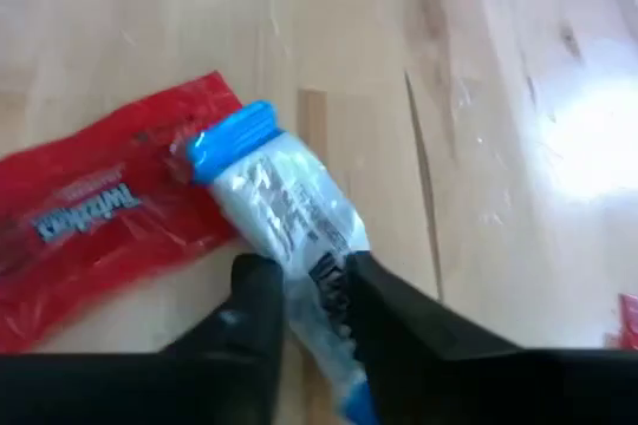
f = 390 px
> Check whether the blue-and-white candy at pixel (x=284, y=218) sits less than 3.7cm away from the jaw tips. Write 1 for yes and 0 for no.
1
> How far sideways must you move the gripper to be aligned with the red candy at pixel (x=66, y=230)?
6.4cm to the left
